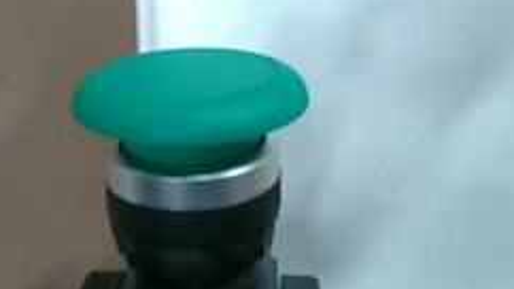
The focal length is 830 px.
- the depth at the green-capped button located at x=185, y=109?
- 12.4 cm
- Looking at the picture, what's the actual width of the green-capped button located at x=185, y=109?
- 3.6 cm
